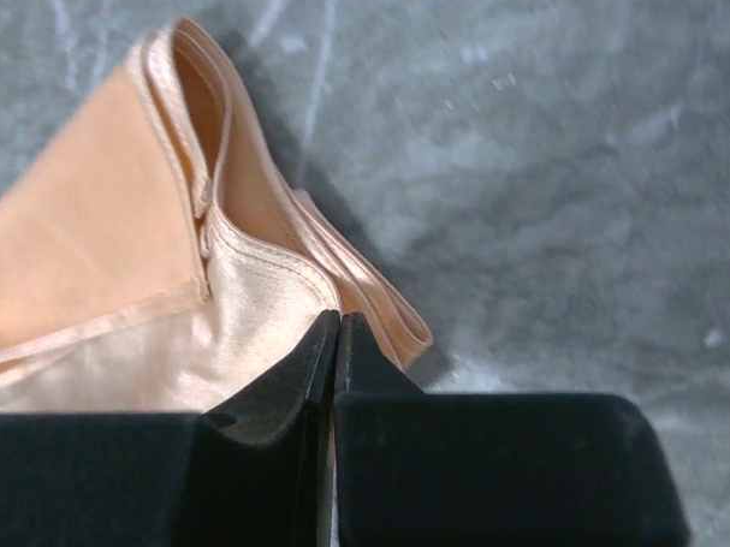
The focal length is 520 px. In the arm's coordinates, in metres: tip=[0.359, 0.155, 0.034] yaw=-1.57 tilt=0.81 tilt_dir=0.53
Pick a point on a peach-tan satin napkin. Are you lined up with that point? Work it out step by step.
Peach-tan satin napkin: pixel (146, 273)
Spot straight below the gripper: (370, 306)
Error right in the picture ≈ -0.090 m
Error up in the picture ≈ 0.003 m
Picture right, in the arm's axes = (cos(yaw), sin(yaw)) = (cos(-1.57), sin(-1.57)) = (0.001, -1.000)
Picture up, in the arm's axes = (-sin(yaw), cos(yaw)) = (1.000, 0.001)
Move = error right × picture right + error up × picture up = -0.090 × (0.001, -1.000) + 0.003 × (1.000, 0.001) = (0.003, 0.090) m
New position = tip + move = (0.359, 0.155) + (0.003, 0.090) = (0.362, 0.245) m
Length of the move = √(0.003² + 0.090²) = 0.090 m
Lined up (within 0.02 m)? 0.090 ≥ 0.02, so no
